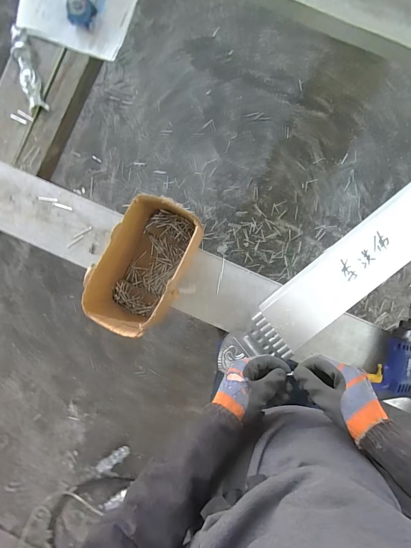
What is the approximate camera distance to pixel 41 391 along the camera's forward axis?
1417 mm

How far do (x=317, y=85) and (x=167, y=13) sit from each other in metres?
0.707

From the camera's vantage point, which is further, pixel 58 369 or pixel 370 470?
pixel 58 369

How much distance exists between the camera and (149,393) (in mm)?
1392

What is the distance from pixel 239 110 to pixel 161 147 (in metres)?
0.364

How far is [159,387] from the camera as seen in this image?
1380 mm

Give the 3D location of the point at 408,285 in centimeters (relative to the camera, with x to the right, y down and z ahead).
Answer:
(83.5, 5.0, 124.0)

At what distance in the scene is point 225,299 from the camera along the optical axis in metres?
0.701

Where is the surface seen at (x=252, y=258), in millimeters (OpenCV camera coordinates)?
(205, -63, 1323)

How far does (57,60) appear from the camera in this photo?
785 mm

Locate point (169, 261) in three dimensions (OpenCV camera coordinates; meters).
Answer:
(-0.082, -0.028, 0.700)

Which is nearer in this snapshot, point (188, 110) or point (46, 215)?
point (46, 215)

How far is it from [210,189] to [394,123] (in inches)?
30.70

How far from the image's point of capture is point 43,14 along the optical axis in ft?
2.563

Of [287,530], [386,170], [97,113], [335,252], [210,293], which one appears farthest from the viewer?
[97,113]

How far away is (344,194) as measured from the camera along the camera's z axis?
4.180 feet

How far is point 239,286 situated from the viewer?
0.694m

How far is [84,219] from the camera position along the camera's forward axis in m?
0.732

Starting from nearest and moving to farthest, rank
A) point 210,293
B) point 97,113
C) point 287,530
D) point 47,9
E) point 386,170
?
point 287,530 < point 210,293 < point 47,9 < point 386,170 < point 97,113

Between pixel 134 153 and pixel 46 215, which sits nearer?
pixel 46 215

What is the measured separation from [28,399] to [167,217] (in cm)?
124.3

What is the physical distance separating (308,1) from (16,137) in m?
0.746

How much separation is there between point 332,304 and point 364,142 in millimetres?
987
